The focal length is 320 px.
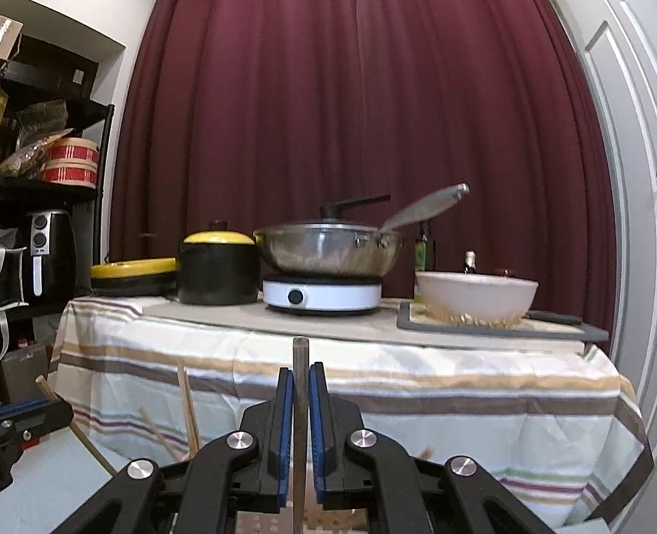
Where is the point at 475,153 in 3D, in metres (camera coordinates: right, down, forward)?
(0.454, -0.355, 0.874)

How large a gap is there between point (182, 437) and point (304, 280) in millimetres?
385

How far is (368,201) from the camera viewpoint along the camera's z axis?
0.688m

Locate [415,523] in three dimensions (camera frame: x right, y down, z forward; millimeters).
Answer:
(19, 51, 48)

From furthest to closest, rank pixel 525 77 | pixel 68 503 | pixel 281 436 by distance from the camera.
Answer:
pixel 525 77 > pixel 68 503 > pixel 281 436

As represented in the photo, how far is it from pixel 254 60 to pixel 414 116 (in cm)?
64.1

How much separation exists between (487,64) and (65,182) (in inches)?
56.90

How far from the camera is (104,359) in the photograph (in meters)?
0.552

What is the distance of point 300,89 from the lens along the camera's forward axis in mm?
975

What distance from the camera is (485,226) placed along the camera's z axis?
881 mm

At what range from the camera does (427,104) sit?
890 millimetres

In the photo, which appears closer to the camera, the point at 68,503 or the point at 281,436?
the point at 281,436

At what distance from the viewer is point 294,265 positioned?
1.948 feet

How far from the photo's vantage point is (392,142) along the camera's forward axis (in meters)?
0.920

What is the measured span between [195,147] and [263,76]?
370 millimetres

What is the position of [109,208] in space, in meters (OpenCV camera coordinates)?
(-0.844, -0.250, 1.028)

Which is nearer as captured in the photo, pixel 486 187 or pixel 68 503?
pixel 68 503

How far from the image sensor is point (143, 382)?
1.726ft

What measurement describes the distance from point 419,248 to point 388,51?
0.687 m

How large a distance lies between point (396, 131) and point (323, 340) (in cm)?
70.8

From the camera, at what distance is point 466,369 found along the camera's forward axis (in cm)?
40.6

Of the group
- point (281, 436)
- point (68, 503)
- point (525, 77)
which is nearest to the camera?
point (281, 436)
